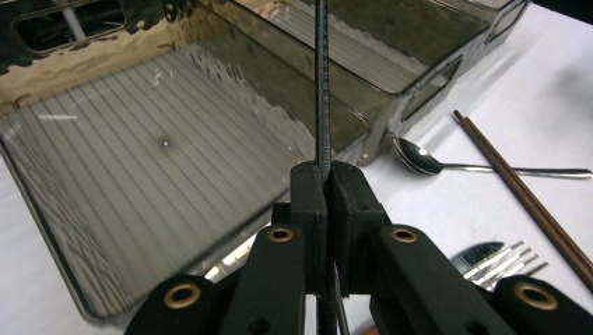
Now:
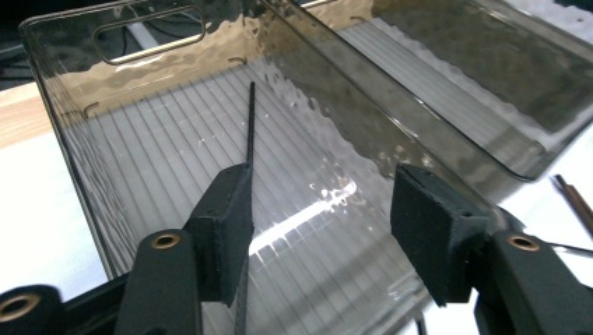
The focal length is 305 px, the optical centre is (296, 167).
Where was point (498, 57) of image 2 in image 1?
[397, 19]
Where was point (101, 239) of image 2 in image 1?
[21, 173]
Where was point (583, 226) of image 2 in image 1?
[477, 149]
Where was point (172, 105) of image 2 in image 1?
[105, 89]
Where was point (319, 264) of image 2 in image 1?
[246, 203]
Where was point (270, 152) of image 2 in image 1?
[202, 122]
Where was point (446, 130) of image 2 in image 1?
[333, 69]
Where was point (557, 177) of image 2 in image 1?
[455, 113]
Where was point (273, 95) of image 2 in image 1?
[200, 72]
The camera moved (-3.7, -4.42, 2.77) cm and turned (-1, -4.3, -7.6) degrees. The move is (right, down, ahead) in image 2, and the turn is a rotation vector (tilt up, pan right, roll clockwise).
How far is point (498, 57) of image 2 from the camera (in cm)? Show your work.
Match in image 1: (397, 19)
Lens distortion: small
With the camera's turn undone = (397, 19) rotated by (1, 4.3, 7.6) degrees = (444, 25)
Parallax in x = 444 − 498 = -54 px
Pixels from centre = 444 − 296 = 148 px
Depth = (focal length × move right − pixels from centre × move ahead) ÷ parallax = (305 × (-3.7) − 148 × 2.77) ÷ (-54) = (-1128.5 − 409.96) ÷ (-54) = -1538.46 ÷ (-54) = 28.5 cm
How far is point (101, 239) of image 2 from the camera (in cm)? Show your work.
Match in image 1: (21, 173)
Lens distortion: small
With the camera's turn undone = (21, 173) rotated by (1, 4.3, 7.6) degrees = (62, 135)
Parallax in y = 135 − 239 = -104 px
Pixels from centre = 135 − 167 = -32 px
Depth = (focal length × move down − pixels from centre × move ahead) ÷ parallax = (305 × (-4.42) − (-32) × 2.77) ÷ (-104) = (-1348.1 − (-88.64)) ÷ (-104) = -1259.46 ÷ (-104) = 12.1 cm
